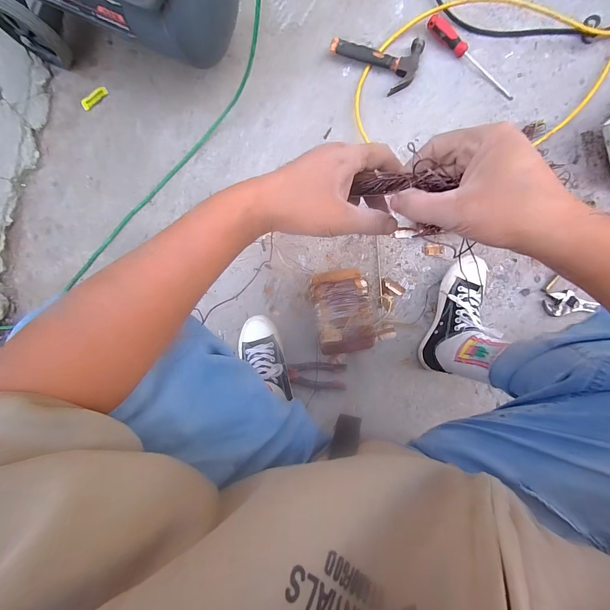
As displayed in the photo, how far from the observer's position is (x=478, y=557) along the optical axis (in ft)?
0.514

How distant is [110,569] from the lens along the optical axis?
13.5 cm

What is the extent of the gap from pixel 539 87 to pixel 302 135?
53.7 cm

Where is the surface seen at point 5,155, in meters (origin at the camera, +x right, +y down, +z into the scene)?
(-0.658, -0.328, 0.658)

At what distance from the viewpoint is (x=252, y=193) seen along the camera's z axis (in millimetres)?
214

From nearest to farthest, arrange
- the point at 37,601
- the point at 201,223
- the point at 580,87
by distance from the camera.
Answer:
the point at 37,601, the point at 201,223, the point at 580,87

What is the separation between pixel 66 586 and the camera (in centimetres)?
12.2

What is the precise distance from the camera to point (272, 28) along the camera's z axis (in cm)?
66.7

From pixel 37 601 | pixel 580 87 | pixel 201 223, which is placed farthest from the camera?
pixel 580 87

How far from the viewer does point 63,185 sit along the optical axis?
0.689 meters

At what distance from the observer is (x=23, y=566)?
11.9cm

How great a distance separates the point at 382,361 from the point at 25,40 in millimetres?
1014

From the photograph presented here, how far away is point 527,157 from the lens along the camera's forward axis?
7.27 inches

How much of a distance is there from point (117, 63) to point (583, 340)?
104.0 cm

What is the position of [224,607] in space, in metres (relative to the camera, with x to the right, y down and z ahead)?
(-0.034, 0.129, 0.129)

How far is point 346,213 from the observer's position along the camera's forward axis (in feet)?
0.751

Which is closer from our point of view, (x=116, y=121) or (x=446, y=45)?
(x=446, y=45)

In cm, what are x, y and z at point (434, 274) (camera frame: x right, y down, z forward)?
(29.3, -6.9, 66.4)

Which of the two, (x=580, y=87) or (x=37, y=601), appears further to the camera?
(x=580, y=87)

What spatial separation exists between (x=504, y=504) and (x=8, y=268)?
0.962m

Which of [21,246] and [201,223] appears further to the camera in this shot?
[21,246]

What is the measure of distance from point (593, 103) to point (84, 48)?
1.139 metres

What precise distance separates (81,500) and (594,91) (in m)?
1.038
